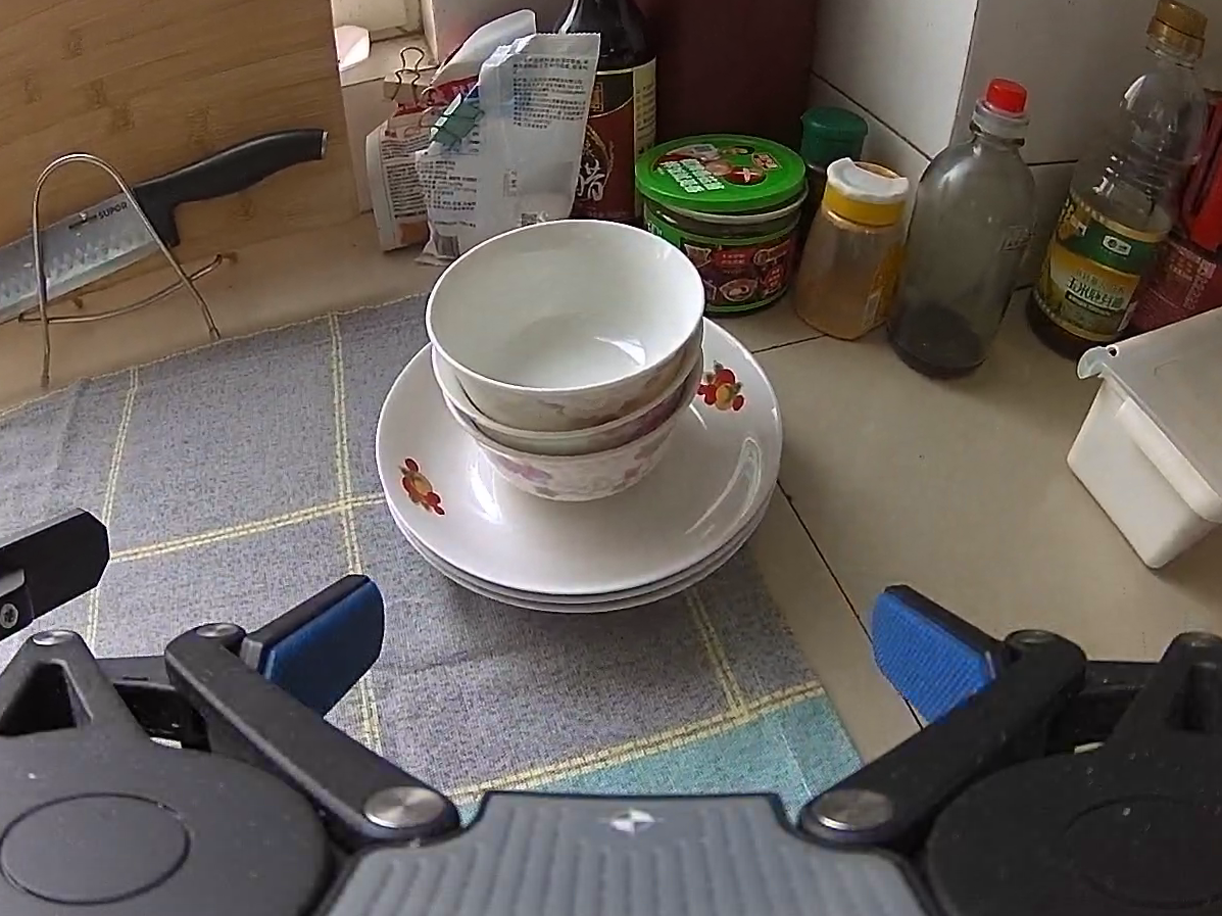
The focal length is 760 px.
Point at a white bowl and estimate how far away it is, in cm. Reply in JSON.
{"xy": [563, 326], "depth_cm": 33.2}
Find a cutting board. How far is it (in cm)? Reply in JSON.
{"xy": [165, 31], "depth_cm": 36.7}
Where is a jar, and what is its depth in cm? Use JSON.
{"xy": [721, 197], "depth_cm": 40.2}
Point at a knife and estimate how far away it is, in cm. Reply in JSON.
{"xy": [103, 238], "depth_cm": 39.2}
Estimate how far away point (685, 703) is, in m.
0.285
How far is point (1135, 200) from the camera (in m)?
0.353
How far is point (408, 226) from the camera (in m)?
0.504
